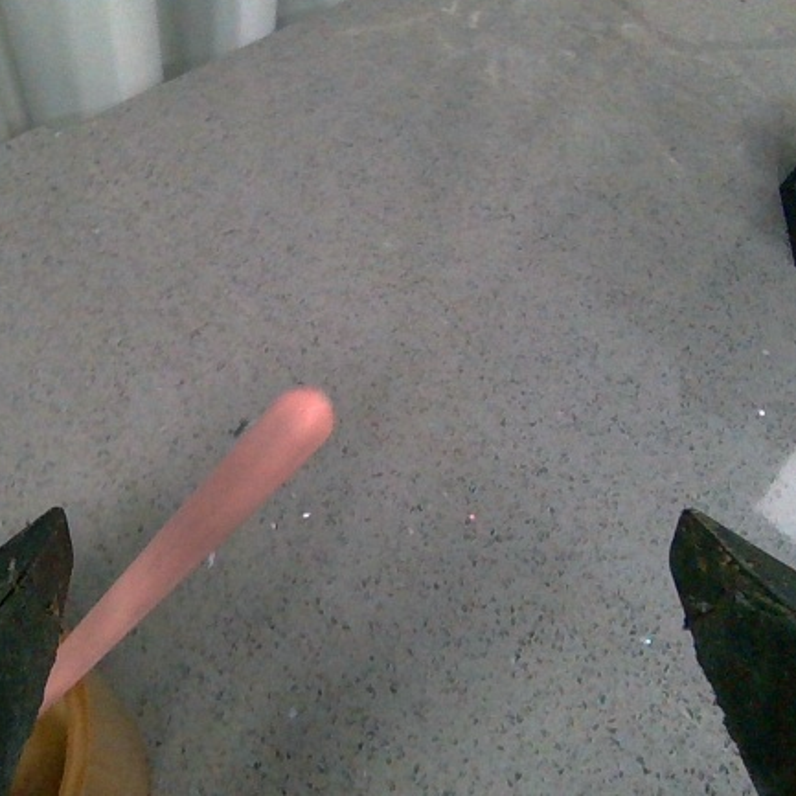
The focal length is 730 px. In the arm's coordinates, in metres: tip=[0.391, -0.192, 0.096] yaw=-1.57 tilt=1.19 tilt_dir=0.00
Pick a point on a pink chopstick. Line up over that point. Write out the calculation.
Pink chopstick: pixel (204, 530)
Going straight down, the gripper lands at: (303, 775)
Offset right in the picture ≈ -0.021 m
Offset up in the picture ≈ 0.005 m
Picture right, in the arm's axes = (cos(yaw), sin(yaw)) = (cos(-1.57), sin(-1.57)) = (0.001, -1.000)
Picture up, in the arm's axes = (-sin(yaw), cos(yaw)) = (1.000, 0.001)
Move = offset right × picture right + offset up × picture up = -0.021 × (0.001, -1.000) + 0.005 × (1.000, 0.001) = (0.005, 0.021) m
Target = tip + move = (0.391, -0.192) + (0.005, 0.021) = (0.396, -0.171) m
Length of the move = √(0.005² + 0.021²) = 0.022 m
Lined up before moving (within 0.02 m)? 0.022 ≥ 0.02, so no
